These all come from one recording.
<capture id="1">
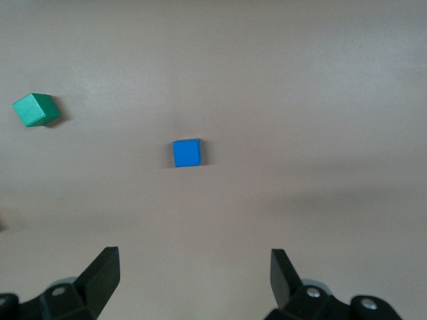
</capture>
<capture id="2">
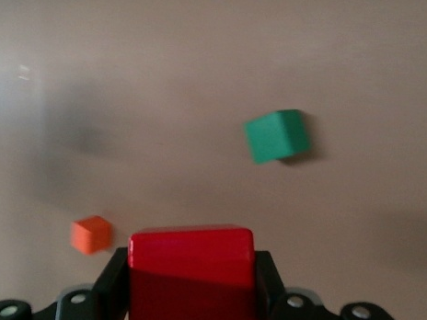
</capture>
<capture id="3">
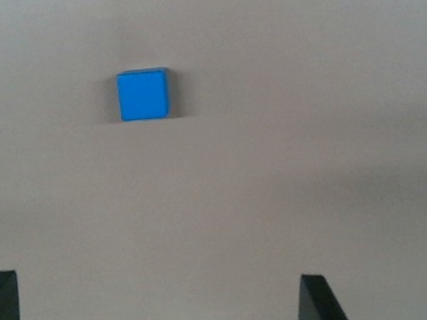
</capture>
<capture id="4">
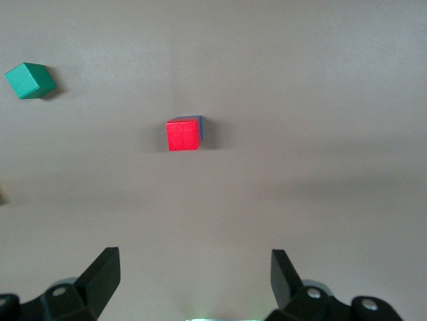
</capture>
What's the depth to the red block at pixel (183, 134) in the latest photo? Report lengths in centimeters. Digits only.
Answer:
42.7
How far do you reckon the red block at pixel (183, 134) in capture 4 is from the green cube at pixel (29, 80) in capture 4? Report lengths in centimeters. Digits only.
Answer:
29.9
